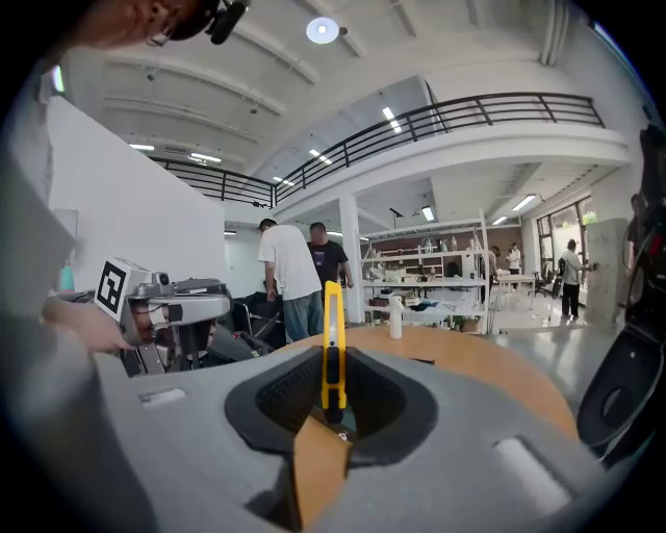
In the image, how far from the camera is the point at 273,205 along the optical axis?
4.145 m

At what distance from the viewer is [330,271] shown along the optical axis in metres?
2.016

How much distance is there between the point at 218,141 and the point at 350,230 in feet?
20.045

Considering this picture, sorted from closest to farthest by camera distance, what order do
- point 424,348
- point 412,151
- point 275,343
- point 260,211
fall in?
1. point 424,348
2. point 275,343
3. point 412,151
4. point 260,211

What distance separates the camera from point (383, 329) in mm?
796

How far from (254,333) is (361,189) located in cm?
252.4

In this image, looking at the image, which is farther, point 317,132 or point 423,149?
point 317,132

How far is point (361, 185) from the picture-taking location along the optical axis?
243.4cm

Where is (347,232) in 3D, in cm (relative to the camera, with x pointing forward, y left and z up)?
(268.2, -21.8, 58.5)

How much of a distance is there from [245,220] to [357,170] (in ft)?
8.986

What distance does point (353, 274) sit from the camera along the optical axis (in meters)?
2.685

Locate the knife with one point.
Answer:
[333, 312]

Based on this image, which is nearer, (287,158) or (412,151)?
(412,151)

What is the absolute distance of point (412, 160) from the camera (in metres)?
1.913

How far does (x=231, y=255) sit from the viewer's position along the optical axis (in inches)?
158.73

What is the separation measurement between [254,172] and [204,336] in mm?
6331

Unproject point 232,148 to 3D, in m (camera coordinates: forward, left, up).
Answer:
(4.545, 3.883, 4.509)

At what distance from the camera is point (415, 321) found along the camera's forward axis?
2363 mm
